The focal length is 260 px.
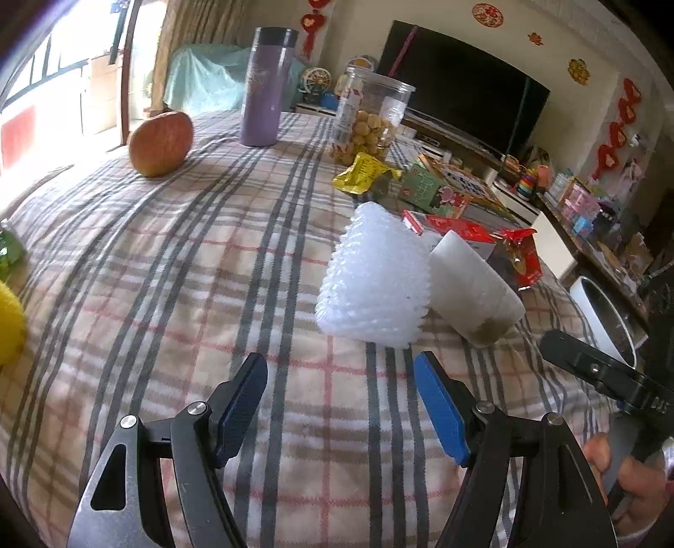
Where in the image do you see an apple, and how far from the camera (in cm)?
(160, 143), 21.5 cm

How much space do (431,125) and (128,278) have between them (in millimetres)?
1923

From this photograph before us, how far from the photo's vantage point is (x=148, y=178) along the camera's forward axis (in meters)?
0.228

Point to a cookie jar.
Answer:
[371,118]

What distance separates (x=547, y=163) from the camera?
4.430 feet

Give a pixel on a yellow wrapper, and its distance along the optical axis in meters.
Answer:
(365, 173), 0.272 meters

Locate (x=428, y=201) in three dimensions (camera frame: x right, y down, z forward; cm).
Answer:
(10.9, -11.0, 30.0)

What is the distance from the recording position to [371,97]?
285 mm

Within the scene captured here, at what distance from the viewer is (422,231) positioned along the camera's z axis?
0.183m

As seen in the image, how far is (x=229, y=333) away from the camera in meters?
0.142

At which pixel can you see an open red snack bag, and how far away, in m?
(520, 253), 0.230 m

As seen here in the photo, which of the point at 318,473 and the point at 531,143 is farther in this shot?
the point at 531,143

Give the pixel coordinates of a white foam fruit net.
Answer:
(375, 278)

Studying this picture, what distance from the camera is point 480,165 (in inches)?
60.03

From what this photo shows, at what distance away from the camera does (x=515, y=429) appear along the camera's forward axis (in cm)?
6.3

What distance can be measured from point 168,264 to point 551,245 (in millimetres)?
1525

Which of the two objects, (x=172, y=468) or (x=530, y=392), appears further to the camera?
(x=530, y=392)

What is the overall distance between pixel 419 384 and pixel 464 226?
0.157 metres

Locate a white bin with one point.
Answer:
[603,316]

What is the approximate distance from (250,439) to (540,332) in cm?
28.0

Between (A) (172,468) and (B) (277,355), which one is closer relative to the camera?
(A) (172,468)

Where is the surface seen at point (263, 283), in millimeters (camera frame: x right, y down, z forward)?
(-52, -4, 168)

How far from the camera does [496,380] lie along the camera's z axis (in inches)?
6.50
